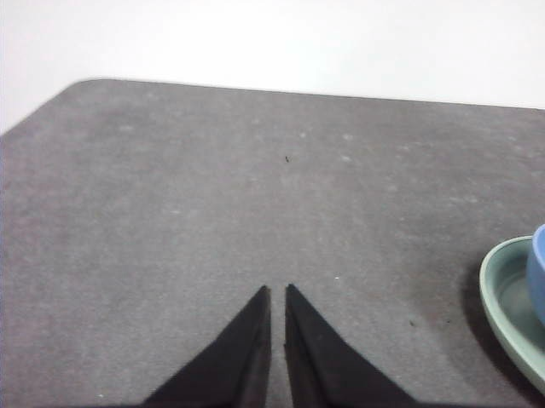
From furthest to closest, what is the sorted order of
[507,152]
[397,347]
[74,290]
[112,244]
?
[507,152], [112,244], [74,290], [397,347]

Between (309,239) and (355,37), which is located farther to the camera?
(355,37)

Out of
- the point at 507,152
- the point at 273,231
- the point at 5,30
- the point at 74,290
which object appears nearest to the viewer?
the point at 74,290

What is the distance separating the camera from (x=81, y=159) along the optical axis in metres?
0.45

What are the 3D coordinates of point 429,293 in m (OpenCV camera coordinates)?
(0.122, 0.070, 0.302)

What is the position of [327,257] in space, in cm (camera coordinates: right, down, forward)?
(4.7, 4.6, 32.9)

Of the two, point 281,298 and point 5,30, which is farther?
point 5,30

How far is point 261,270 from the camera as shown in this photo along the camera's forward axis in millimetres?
310

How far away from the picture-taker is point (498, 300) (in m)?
0.30

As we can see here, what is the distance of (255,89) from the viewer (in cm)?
71.9

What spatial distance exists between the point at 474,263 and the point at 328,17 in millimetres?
492

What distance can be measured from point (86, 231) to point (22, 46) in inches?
19.93

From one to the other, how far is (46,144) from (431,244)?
448 millimetres

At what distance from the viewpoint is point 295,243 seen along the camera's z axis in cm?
34.3

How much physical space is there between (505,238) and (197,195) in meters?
0.30

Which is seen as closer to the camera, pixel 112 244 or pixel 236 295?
pixel 236 295

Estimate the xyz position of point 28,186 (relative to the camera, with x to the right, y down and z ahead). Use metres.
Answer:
(-0.243, -0.018, 0.393)

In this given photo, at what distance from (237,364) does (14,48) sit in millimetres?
783

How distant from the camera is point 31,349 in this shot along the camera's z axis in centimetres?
23.9

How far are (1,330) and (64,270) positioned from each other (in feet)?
0.20

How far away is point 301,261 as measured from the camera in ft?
1.06

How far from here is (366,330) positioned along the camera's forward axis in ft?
0.87

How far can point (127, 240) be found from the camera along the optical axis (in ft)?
1.09
